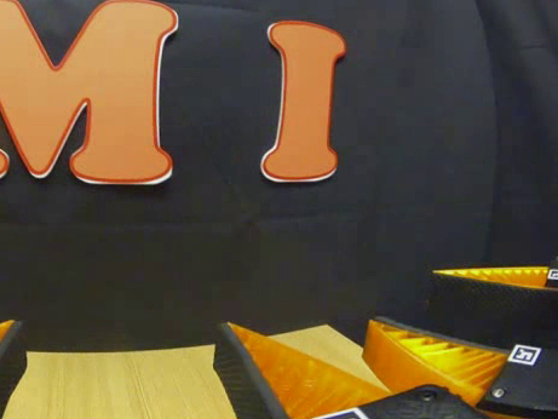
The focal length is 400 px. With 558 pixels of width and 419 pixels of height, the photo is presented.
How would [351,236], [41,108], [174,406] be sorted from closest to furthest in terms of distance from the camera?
[41,108] < [174,406] < [351,236]

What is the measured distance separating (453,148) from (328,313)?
0.579 metres

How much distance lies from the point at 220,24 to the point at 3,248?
23.17 inches

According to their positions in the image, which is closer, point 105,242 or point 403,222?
point 105,242

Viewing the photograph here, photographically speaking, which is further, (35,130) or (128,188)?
(128,188)

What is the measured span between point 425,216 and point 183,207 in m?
0.651

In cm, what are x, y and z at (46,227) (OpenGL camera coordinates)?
(-37.3, -4.1, -54.9)

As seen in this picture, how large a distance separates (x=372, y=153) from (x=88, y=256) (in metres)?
0.623

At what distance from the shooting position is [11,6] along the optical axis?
1.364 ft

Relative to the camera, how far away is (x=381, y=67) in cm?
80.7

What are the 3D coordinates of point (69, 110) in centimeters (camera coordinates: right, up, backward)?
(-31.4, 17.2, -51.0)

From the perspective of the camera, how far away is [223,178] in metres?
0.680

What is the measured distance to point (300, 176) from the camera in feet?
2.466

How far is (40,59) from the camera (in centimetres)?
46.4

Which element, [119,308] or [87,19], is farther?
[119,308]

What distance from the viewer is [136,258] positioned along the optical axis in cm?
64.5

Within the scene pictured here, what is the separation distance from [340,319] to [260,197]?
1.427 feet

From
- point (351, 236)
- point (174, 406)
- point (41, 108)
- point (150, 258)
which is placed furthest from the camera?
point (351, 236)

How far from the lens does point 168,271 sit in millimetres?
684

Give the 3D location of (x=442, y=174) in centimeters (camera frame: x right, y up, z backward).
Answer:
(45.5, 8.5, -98.8)

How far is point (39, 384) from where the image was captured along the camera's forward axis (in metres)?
0.529

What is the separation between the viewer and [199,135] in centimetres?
63.4

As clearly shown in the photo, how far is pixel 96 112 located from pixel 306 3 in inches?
19.11
